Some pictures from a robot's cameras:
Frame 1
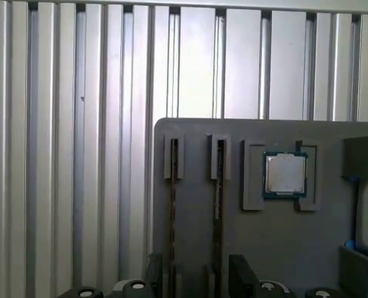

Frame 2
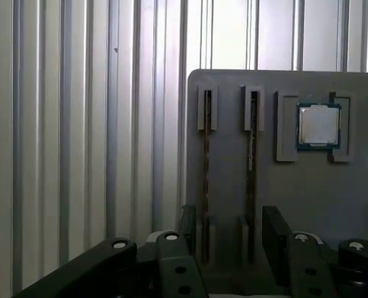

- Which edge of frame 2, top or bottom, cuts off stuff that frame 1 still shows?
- Top.
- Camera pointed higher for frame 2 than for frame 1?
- No.
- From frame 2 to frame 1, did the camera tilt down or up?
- Up.
